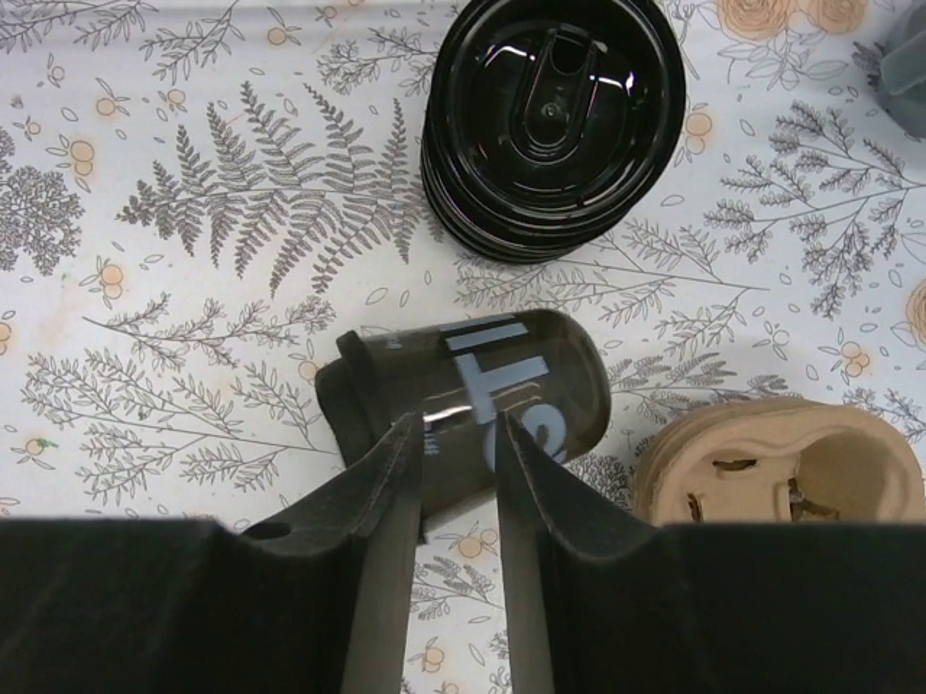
<question>If this image were a map with north pointing down, which of the brown pulp cup carrier or the lid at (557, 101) would lie further north?</question>
<answer>The brown pulp cup carrier.</answer>
<question>If the image is split into two equal columns numbered 0 and 1 from the right, which holds the brown pulp cup carrier, column 0 or column 1?</question>
<answer>Column 0.</answer>
<question>Looking from the bottom of the picture upward, is the brown pulp cup carrier seen later than the lid?</question>
<answer>No.</answer>
<question>To help someone find the brown pulp cup carrier, should I tell them to look right of the lid in the image?</question>
<answer>Yes.</answer>
